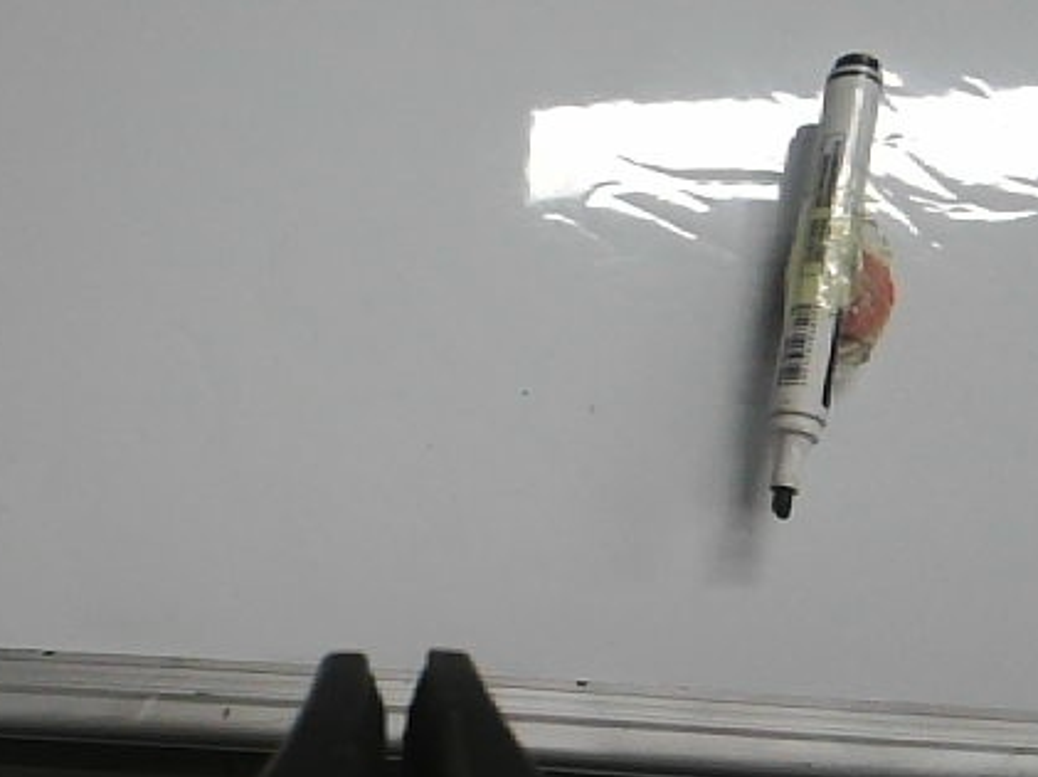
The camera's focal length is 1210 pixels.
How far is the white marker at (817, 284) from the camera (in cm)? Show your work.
Actual size ≈ 1.7 cm
Opposite edges: (787, 279), (852, 291)
Size in pixels = √((852 − 787)² + (291 − 279)²) = 66 px
Distance from the camera = focal length × actual size ÷ size in pixels = 1210 × 1.7 ÷ 66 = 31.2 cm
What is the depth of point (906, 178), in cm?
36.0
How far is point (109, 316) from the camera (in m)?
0.349
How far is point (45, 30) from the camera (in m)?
0.378
